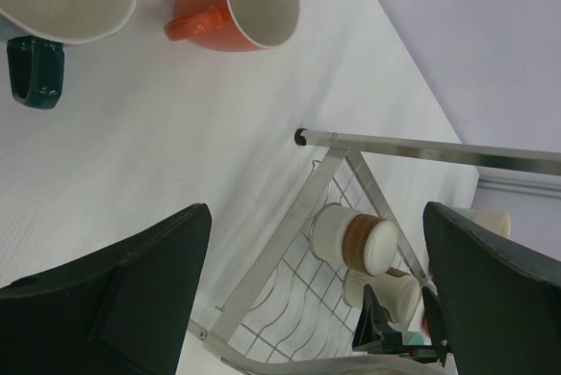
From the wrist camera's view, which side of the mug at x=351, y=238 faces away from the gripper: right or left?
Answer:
right
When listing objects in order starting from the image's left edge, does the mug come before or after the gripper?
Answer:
after
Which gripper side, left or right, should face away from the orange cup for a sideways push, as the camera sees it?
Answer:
right
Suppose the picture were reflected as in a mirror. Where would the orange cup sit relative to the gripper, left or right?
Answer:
right
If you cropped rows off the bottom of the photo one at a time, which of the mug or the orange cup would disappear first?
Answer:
the mug
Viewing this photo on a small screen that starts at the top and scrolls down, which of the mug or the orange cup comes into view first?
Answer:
the orange cup
